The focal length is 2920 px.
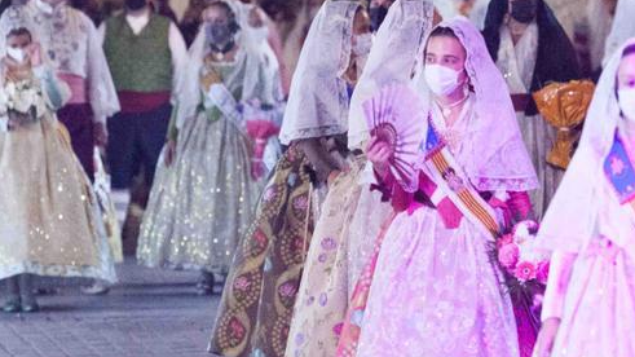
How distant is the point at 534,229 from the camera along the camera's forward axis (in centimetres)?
976

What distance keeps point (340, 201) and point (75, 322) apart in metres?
4.61

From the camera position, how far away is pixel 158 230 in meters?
19.1

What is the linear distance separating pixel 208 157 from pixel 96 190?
107 cm

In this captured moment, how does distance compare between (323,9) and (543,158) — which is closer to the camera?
(323,9)

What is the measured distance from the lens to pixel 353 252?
12.0 meters

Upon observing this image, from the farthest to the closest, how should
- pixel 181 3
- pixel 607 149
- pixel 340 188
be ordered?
1. pixel 181 3
2. pixel 340 188
3. pixel 607 149

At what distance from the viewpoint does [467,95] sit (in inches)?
403

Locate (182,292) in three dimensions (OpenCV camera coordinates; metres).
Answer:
(-0.85, 0.73, 18.57)

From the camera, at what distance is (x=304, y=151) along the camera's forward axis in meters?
13.0

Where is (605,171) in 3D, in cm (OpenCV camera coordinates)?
(82, -2, 830)

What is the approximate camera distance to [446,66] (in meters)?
10.1

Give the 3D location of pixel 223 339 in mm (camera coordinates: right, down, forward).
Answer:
(-441, 753, 13692)

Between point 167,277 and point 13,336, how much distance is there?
389 centimetres

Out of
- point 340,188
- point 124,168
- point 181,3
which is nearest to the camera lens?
point 340,188

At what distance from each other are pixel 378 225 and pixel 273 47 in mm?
8095

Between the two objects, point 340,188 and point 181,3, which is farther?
point 181,3

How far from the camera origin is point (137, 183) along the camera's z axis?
79.2 feet

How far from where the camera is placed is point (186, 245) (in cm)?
1891

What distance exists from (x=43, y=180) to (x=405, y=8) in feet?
21.0

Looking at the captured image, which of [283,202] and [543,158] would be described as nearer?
[283,202]

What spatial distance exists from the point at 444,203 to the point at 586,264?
1.76 meters

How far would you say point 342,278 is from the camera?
1210 centimetres
